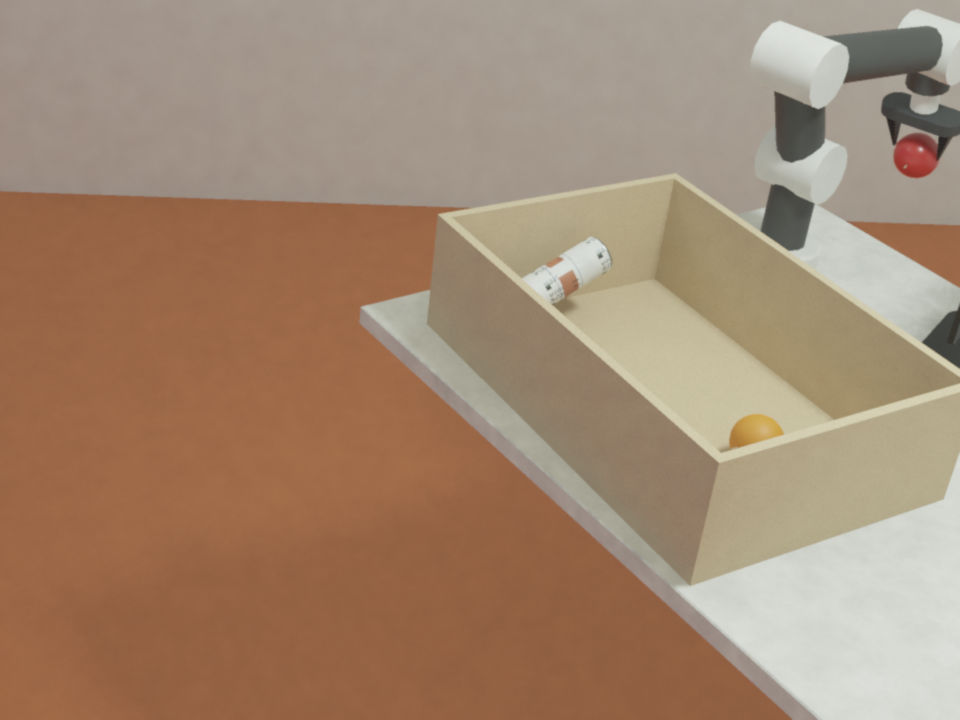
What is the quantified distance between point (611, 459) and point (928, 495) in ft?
1.333

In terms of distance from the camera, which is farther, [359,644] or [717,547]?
[359,644]

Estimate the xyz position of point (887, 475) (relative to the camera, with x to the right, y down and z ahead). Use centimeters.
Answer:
(47.8, 13.5, 176.7)

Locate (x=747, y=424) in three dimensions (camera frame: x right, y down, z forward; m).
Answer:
(0.327, 0.079, 1.840)

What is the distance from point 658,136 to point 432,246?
769 mm

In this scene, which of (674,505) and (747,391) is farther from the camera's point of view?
(747,391)

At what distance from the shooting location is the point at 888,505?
180.3cm

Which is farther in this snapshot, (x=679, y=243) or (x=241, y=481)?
(x=241, y=481)

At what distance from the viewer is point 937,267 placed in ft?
14.760

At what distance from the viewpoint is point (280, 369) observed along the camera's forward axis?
3.648 meters

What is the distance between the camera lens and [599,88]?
4349 millimetres

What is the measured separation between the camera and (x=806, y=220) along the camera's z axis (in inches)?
90.64

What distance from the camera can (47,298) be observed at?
149.95 inches

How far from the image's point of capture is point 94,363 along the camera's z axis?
358.3 cm

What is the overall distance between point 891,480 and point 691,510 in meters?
0.291

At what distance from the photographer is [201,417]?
3.444 metres

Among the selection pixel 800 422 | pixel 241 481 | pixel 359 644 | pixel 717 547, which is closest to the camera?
pixel 717 547

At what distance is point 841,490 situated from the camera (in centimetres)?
173.2

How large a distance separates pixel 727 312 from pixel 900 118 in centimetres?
62.9

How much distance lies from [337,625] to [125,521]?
0.527 meters

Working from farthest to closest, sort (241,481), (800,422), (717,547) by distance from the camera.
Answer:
(241,481), (800,422), (717,547)

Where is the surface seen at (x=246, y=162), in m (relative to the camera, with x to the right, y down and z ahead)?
(-0.670, -0.567, 4.325)

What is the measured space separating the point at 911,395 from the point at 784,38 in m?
0.568
